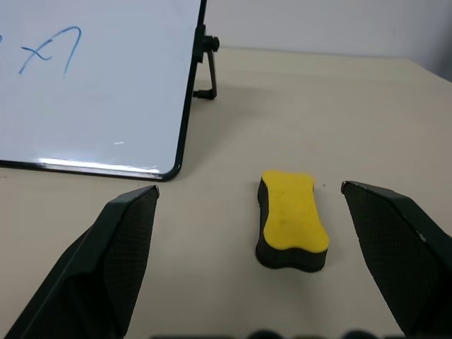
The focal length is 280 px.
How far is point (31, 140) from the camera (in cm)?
22.9
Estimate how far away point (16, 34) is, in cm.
25.7
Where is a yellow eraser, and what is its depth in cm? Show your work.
Pixel: (294, 240)
Edges: (260, 219), (320, 222)
Size in the image = sqrt((320 - 260)^2 + (222 - 219)^2) = 60 px
Actual size ≈ 3.7 cm
Depth = focal length * actual size / size in the image = 280 * 3.7 / 60 = 17.3 cm
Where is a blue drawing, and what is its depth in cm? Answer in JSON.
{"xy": [35, 52], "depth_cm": 25.2}
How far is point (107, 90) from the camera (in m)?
0.242
